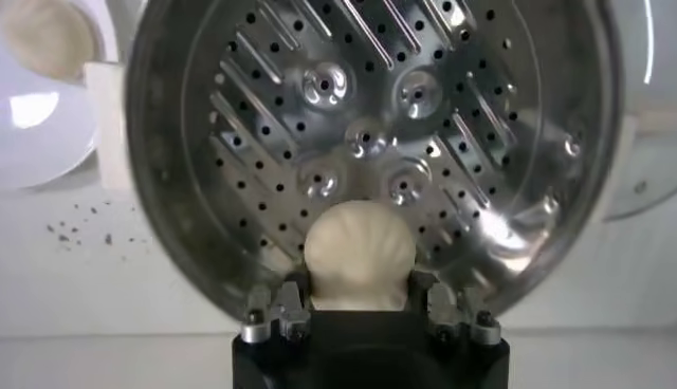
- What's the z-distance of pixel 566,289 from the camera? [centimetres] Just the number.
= 50.8
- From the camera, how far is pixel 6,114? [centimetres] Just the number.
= 38.4
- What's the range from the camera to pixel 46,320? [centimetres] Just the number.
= 47.4
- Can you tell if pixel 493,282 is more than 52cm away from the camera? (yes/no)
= No
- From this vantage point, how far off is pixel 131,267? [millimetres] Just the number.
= 455
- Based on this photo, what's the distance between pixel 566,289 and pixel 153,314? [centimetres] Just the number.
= 59.5
